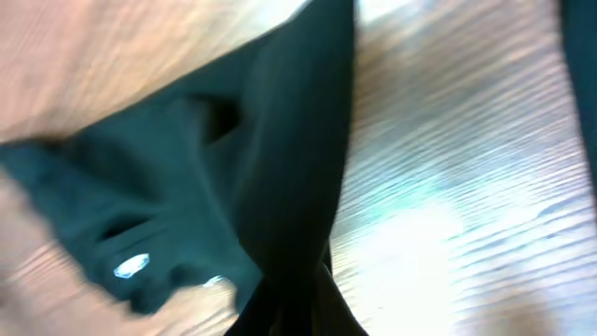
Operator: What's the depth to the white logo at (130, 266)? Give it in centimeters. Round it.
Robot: Around 28 cm
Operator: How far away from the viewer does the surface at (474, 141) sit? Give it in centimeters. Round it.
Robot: Around 18 cm
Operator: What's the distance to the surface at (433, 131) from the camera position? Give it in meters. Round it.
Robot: Around 0.19 m
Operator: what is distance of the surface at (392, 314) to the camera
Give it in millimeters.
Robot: Around 261 mm
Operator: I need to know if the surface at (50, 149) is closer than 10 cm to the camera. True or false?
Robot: False
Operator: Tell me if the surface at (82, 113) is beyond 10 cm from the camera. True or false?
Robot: True
